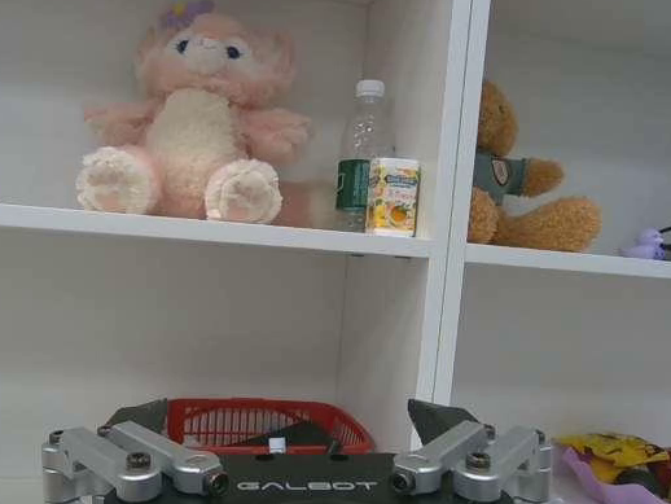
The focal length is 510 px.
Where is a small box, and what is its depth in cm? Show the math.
Position in the image: (393, 175)
Edge pixels: (368, 194), (416, 198)
Span in the image = √((416 − 368)² + (198 − 194)²) = 48 px
Actual span ≈ 4.8 cm
Depth = focal length × actual span / span in the image = 510 × 4.8 / 48 = 51.0 cm
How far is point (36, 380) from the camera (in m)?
0.666
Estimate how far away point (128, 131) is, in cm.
56.0
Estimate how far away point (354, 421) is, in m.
0.646
